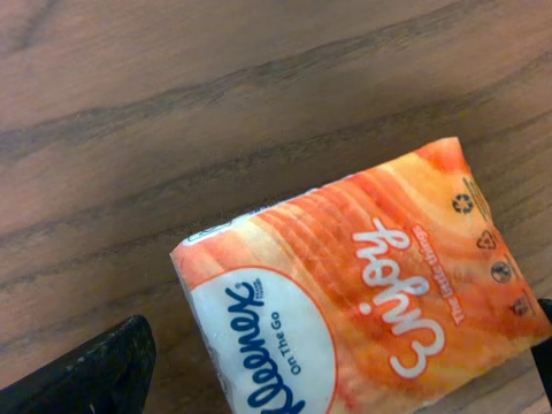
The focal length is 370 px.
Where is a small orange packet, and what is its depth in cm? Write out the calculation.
Pixel: (361, 298)
Edge pixels: (212, 358), (504, 244)
Apparent size = sqrt((504 - 212)^2 + (358 - 244)^2) = 313 px
True size ≈ 7.1 cm
Depth = focal length * true size / apparent size = 370 * 7.1 / 313 = 8.4 cm
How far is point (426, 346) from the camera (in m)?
0.08
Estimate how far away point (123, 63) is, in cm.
11.9
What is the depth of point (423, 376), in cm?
8.2
